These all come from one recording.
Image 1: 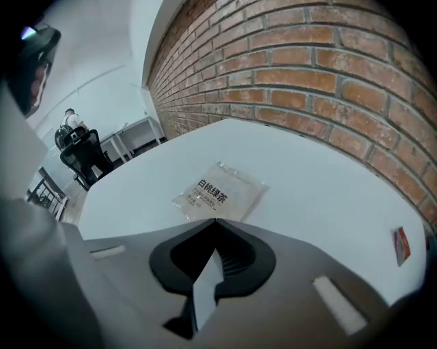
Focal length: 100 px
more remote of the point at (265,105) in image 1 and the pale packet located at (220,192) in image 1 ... The point at (265,105) in image 1.
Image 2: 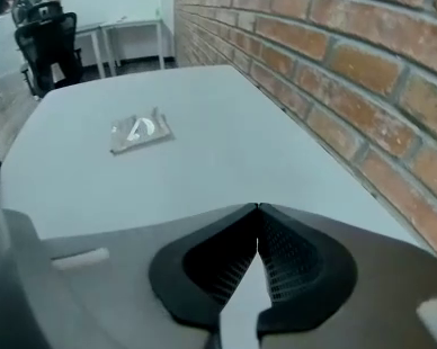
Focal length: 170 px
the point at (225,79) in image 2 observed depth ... 42.0 cm.
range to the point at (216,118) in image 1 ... 50.2 cm.
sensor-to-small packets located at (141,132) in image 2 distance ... 27.5 cm.
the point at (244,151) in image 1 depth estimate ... 20.8 cm.
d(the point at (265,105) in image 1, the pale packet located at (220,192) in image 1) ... 31.7 cm.
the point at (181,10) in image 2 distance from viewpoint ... 116.3 cm.
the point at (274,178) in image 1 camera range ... 14.5 cm.
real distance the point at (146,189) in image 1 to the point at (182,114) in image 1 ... 89.2 cm.
